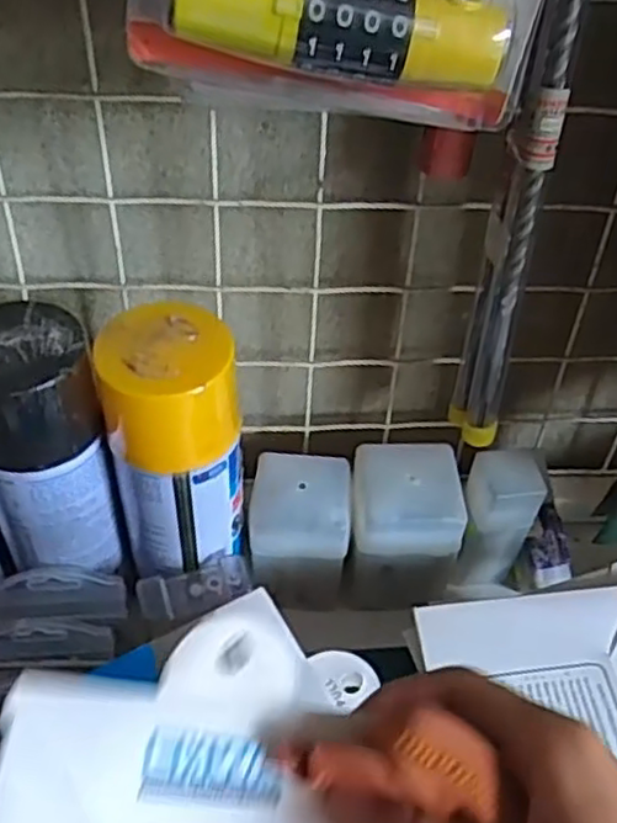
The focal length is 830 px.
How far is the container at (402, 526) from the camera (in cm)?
49.5
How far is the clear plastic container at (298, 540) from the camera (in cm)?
49.5
